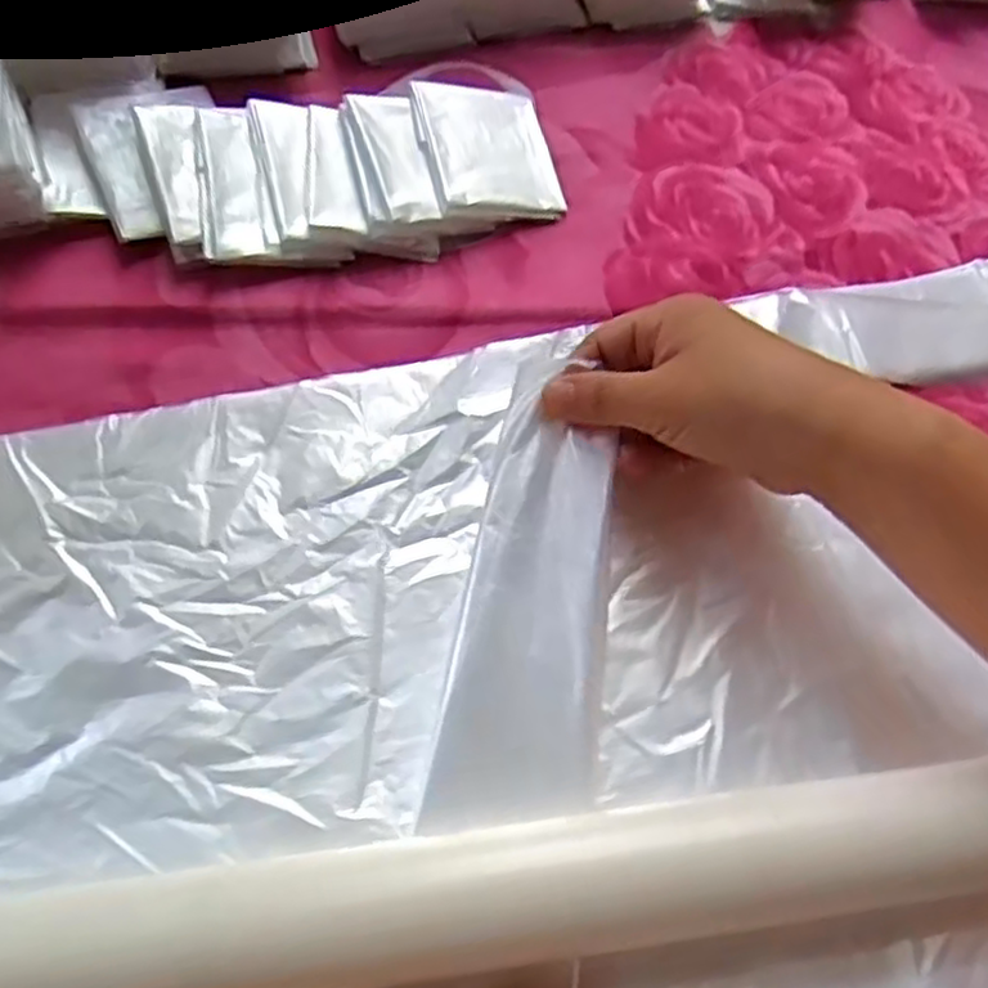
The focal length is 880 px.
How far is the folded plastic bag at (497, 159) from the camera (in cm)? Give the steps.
Edge pixels: (410, 86), (566, 211)
Actual size ≈ 10.0 cm
Size in pixels = √((566 − 410)² + (211 − 86)²) = 200 px
Depth = focal length × actual size / size in pixels = 880 × 10.0 / 200 = 44.0 cm
